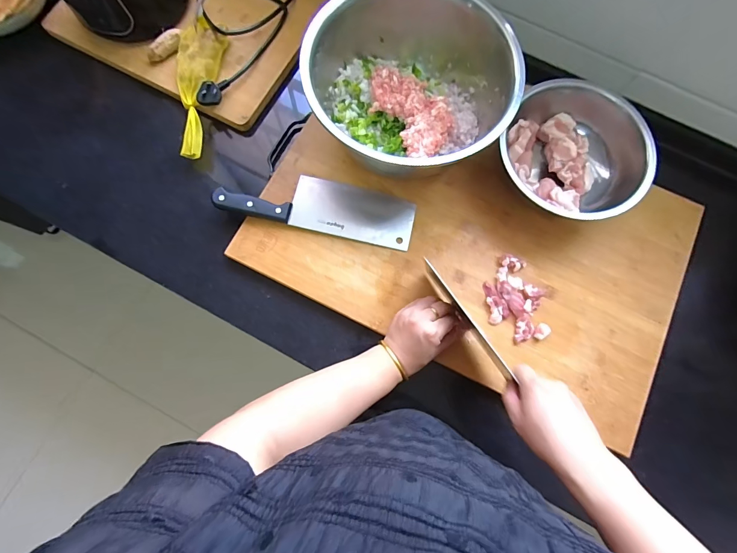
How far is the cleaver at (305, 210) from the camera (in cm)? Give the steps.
Edges: (217, 188), (412, 232)
Physical size ~ 28.9 cm
Size in pixels = sqrt((412 - 217)**2 + (232 - 188)**2) = 200 px
Focal length ~ 340 px
Distance = focal length * physical size / size in pixels = 340 * 28.9 / 200 = 49.1 cm
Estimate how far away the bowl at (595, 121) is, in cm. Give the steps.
Edges: (499, 149), (656, 149)
Physical size ~ 22.5 cm
Size in pixels = 656 - 499 = 157 px
Distance = focal length * physical size / size in pixels = 340 * 22.5 / 157 = 48.7 cm
